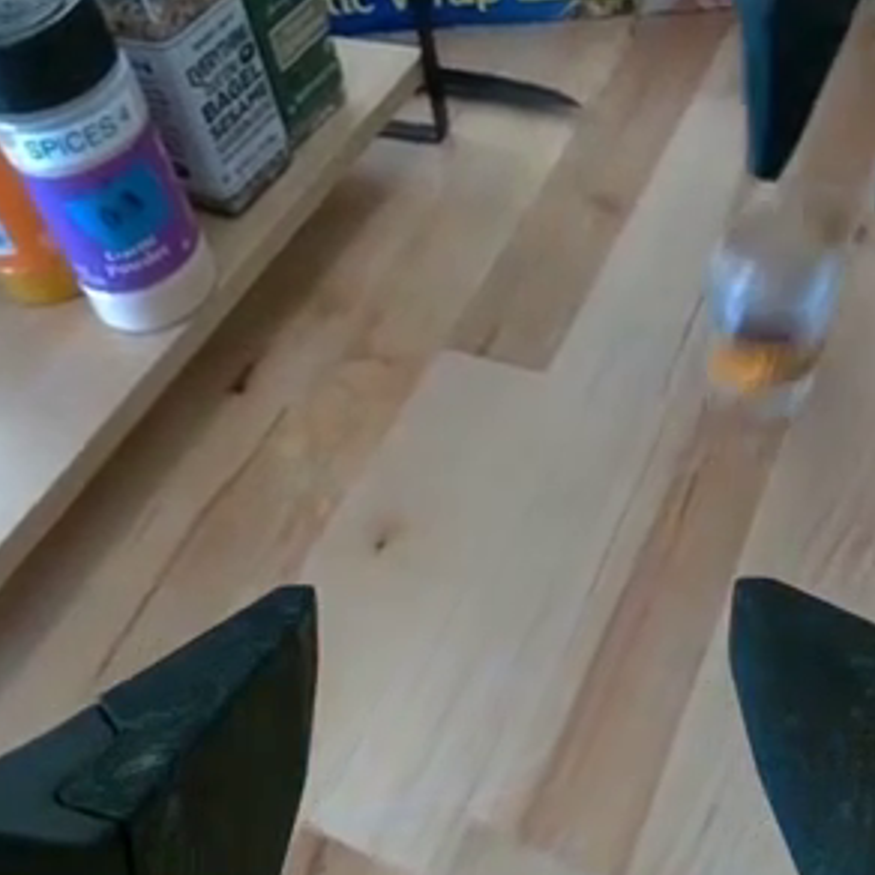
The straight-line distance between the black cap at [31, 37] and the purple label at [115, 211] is 2 inches.
